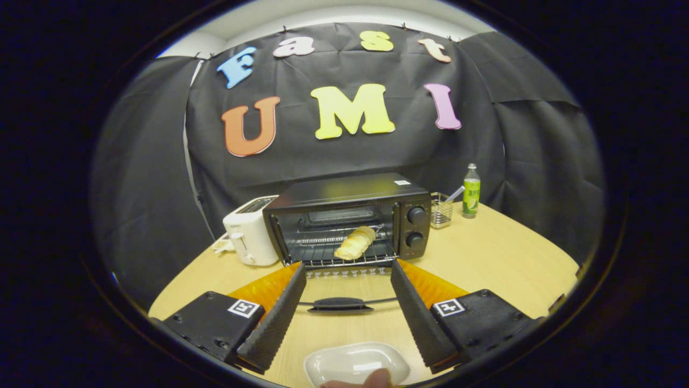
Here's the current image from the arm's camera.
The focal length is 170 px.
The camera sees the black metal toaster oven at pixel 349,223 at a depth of 19 inches.
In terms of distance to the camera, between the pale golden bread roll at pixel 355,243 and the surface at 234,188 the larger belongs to the surface at 234,188.
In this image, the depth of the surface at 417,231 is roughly 12 inches.
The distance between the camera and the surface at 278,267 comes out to 14 inches.
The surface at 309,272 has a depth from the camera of 14 inches.
